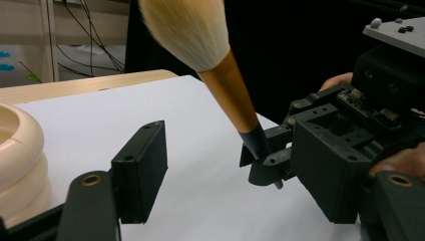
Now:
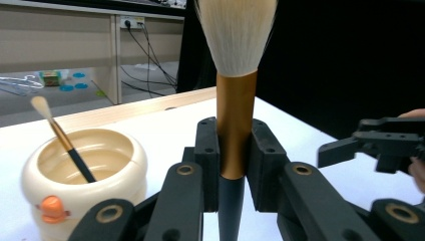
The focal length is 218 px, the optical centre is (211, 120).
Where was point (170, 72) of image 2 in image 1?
[119, 57]
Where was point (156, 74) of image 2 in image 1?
[103, 59]
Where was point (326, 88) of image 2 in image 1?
[271, 77]
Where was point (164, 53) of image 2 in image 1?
[110, 35]
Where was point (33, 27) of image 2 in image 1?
out of view
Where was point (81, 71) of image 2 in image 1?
[5, 50]
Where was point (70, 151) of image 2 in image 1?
out of view
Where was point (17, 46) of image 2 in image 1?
out of view
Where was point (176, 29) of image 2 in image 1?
[123, 9]
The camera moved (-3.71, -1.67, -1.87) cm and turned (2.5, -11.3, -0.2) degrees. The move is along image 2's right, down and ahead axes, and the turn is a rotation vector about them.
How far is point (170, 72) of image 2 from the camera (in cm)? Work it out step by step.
In image 1: (119, 57)
Lens distortion: small
With the camera's turn undone = (119, 57) rotated by (-2.5, 11.3, 0.2) degrees = (167, 70)
Shift in x = 167 − 170 = -3 px, too small to triangulate
Estimated depth ≈ 207.6 cm
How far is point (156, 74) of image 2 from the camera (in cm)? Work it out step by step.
In image 1: (103, 59)
Lens distortion: small
With the camera's turn undone = (103, 59) rotated by (-2.5, 11.3, 0.2) degrees = (153, 73)
Shift in x = 153 − 156 = -3 px, too small to triangulate
Estimated depth ≈ 208.5 cm
